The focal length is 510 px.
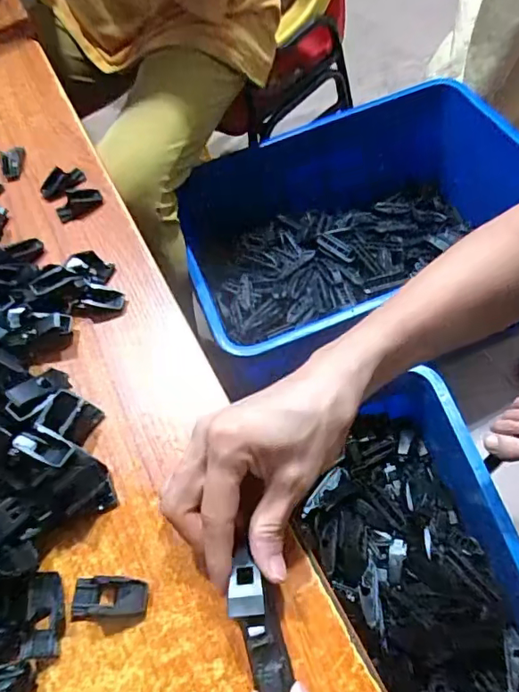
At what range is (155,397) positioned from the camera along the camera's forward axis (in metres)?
0.34

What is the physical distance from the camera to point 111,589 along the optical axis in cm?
27.8

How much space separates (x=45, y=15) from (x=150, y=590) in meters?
0.88

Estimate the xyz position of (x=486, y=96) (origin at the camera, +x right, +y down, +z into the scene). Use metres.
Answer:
(0.432, -0.475, 0.976)

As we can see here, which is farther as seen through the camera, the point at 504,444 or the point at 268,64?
the point at 268,64

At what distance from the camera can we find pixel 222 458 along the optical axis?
0.24 m

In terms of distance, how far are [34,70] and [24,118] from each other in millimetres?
75

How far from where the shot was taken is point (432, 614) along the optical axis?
0.56 metres

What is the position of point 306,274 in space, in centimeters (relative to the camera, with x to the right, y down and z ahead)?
(7.3, -11.2, 80.1)

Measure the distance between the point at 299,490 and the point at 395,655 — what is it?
0.40 m

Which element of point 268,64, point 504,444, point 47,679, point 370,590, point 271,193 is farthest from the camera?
point 271,193

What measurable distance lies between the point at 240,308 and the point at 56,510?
1.751 ft

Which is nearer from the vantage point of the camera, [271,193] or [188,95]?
[188,95]

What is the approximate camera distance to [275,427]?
0.819 ft

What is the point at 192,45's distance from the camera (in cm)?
70.5

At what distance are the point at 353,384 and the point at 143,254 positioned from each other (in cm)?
22.5

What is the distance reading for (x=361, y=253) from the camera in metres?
0.80

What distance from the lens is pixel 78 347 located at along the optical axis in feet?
1.23

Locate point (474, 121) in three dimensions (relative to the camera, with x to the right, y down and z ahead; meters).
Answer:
(0.446, -0.464, 1.060)

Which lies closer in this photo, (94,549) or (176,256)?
(94,549)

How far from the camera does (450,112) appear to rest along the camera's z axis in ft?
3.37

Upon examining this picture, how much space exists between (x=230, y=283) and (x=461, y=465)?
432mm

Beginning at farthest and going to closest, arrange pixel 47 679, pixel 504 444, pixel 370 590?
pixel 370 590
pixel 504 444
pixel 47 679
